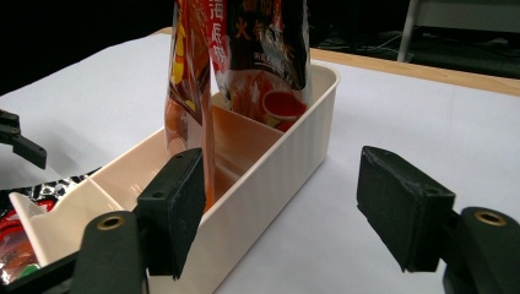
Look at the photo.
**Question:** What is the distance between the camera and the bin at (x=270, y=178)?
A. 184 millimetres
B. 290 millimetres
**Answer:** A.

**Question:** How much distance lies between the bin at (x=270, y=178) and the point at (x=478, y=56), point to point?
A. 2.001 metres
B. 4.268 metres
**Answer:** A.

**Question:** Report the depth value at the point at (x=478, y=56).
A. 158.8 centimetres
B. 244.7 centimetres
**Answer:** A.

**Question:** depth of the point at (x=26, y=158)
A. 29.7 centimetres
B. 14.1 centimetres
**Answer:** A.

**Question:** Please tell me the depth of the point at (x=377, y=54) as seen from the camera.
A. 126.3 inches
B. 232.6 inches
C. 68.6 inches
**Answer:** C.

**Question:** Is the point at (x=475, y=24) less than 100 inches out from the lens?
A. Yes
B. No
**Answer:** A.

